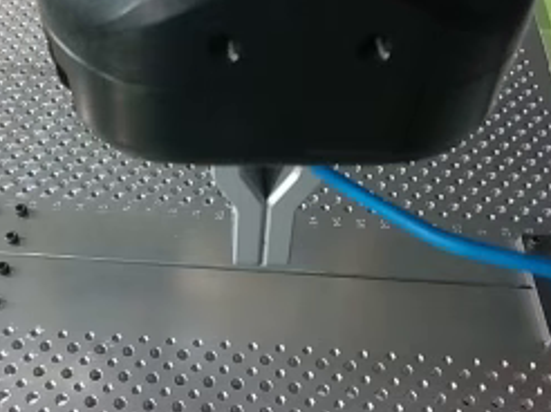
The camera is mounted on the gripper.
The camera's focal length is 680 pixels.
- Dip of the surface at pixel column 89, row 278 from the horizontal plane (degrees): 0
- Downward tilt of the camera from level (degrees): 48
